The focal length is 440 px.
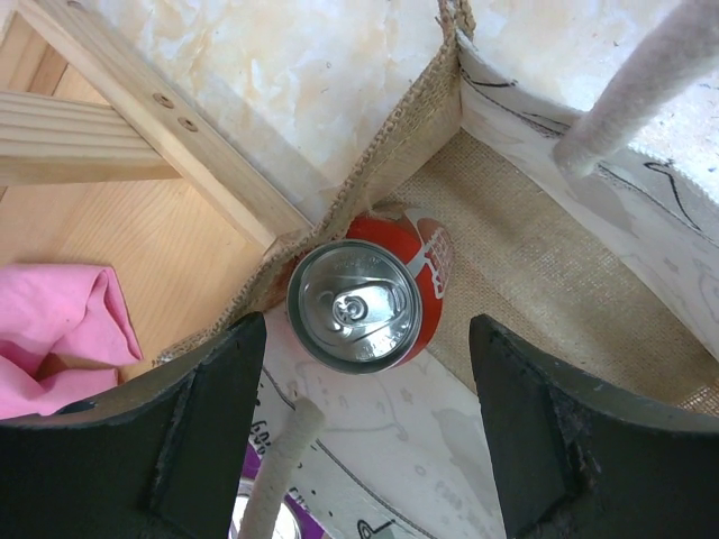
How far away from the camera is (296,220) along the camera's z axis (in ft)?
0.882

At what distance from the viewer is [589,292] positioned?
0.250 metres

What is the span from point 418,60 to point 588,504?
239 mm

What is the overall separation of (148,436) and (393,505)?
0.399ft

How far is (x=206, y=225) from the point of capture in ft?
0.994

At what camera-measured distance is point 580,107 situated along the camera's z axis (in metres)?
0.233

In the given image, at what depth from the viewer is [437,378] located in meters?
0.265

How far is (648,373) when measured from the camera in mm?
250

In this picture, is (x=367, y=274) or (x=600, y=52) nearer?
(x=367, y=274)

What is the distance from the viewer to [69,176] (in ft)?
0.651

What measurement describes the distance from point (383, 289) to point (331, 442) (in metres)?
0.064

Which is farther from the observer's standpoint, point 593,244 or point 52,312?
point 52,312

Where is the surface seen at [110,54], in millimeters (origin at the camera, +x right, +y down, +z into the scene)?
(-154, -131, 263)

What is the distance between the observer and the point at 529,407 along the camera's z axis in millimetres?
94

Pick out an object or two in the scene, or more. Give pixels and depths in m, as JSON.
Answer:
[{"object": "bag wall", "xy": [365, 444], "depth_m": 0.185}, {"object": "red beverage can", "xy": [365, 301], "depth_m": 0.161}]

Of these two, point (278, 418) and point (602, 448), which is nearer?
point (602, 448)

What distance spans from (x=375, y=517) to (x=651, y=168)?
14.1 centimetres

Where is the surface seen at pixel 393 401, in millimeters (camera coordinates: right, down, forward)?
(15, 67, 223)
